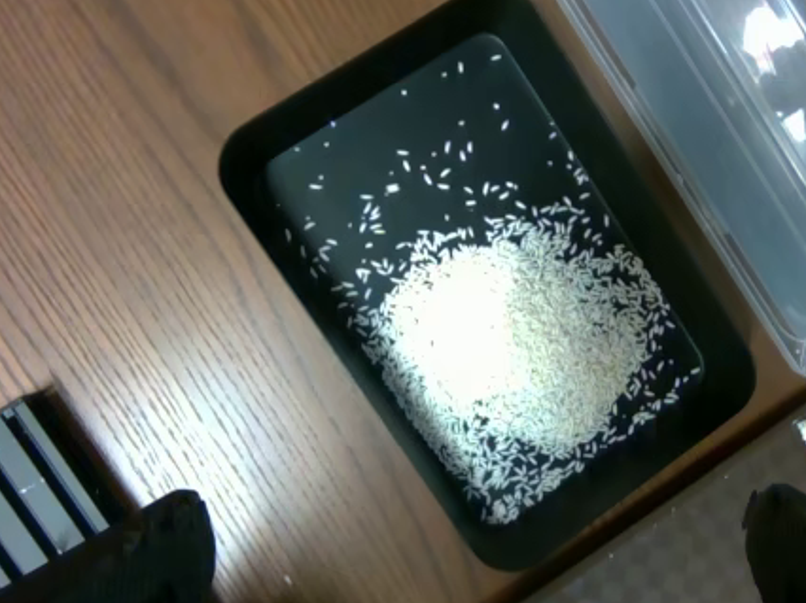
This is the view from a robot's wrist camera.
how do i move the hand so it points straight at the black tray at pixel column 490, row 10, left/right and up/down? Right 0.3 in, up 2.7 in.
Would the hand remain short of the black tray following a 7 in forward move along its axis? Yep.
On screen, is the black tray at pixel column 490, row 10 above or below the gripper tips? Above.
